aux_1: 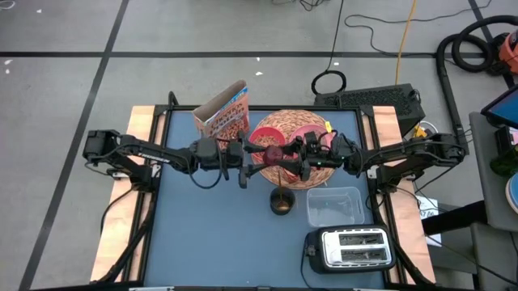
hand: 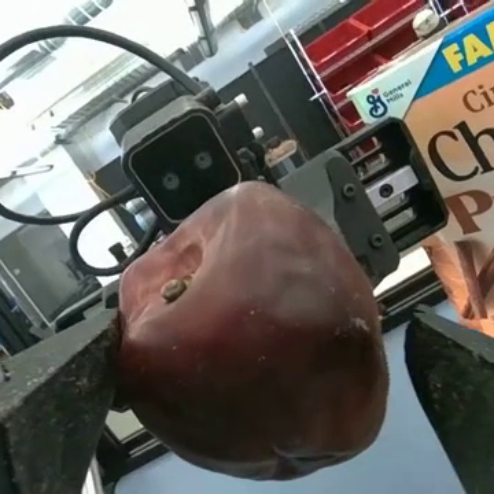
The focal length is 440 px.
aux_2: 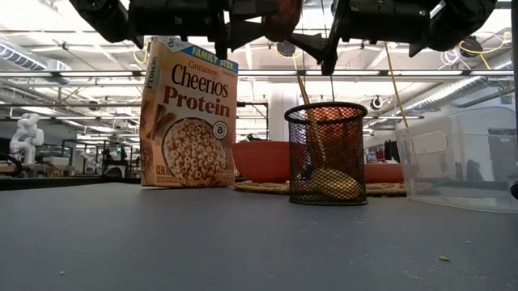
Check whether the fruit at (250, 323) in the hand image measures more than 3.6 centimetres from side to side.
Yes
